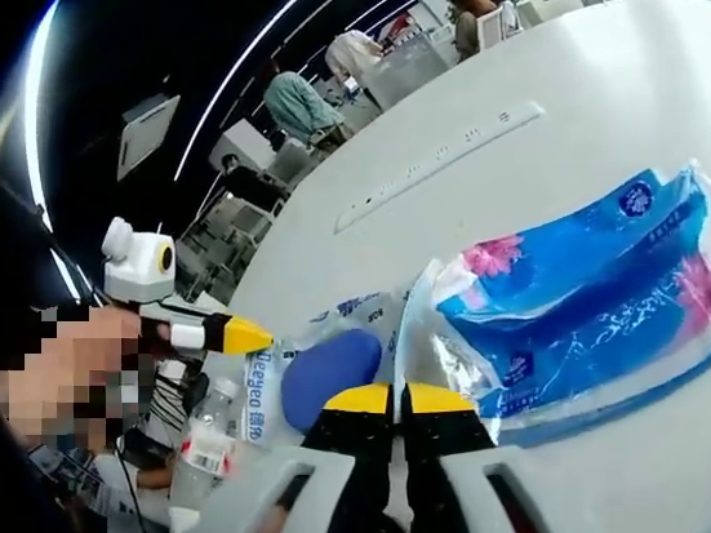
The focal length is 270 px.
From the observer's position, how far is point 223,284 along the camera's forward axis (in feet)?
13.80

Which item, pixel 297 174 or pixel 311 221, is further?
pixel 297 174

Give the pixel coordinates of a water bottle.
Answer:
(203, 447)

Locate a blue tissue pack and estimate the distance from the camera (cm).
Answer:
[596, 297], 7.0 cm

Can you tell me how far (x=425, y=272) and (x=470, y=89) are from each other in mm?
431

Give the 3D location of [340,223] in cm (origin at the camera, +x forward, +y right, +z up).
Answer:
(38.0, -2.2, 6.0)

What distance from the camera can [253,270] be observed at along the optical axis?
66.0 centimetres

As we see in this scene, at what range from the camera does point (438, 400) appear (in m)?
0.08

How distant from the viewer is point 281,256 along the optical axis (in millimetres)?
522

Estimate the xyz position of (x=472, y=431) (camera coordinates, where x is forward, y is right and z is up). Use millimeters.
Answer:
(63, 32, -49)

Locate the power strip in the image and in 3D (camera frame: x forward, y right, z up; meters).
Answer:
[435,165], at (0.278, 0.087, 0.112)

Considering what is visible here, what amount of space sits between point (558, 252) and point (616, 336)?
0.06 metres

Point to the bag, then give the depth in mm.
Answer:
[332,369], 181 mm

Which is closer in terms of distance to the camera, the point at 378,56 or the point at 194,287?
the point at 378,56

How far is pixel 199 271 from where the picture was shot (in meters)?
4.62

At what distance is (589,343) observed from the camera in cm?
7.2

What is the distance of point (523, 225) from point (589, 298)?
84 millimetres

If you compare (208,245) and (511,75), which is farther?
(208,245)

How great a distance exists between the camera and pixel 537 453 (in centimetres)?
7.0

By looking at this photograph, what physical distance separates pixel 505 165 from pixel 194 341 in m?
0.30

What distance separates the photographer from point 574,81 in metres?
0.17
